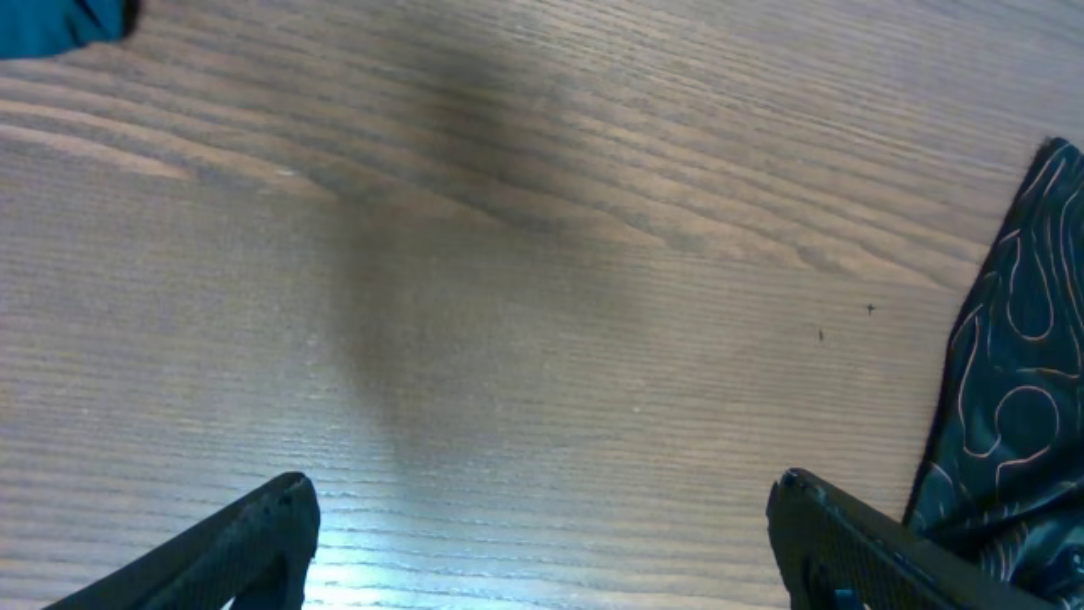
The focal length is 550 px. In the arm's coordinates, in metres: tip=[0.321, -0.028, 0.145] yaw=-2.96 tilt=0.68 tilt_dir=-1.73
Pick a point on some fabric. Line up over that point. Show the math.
Fabric: pixel (995, 507)
Going straight down, the gripper lands at: (448, 441)
Offset right in the picture ≈ 0.303 m
Offset up in the picture ≈ -0.037 m
Picture right, in the arm's axes = (cos(yaw), sin(yaw)) = (cos(-2.96), sin(-2.96)) = (-0.984, -0.181)
Picture up, in the arm's axes = (-sin(yaw), cos(yaw)) = (0.181, -0.984)
Move = offset right × picture right + offset up × picture up = 0.303 × (-0.984, -0.181) + (-0.037) × (0.181, -0.984) = (-0.305, -0.018) m
Goal = tip + move = (0.321, -0.028) + (-0.305, -0.018) = (0.016, -0.046) m
Length of the move = √((-0.305)² + (-0.018)²) = 0.306 m
Lined up to begin with (within 0.02 m)? 0.306 ≥ 0.02, so no
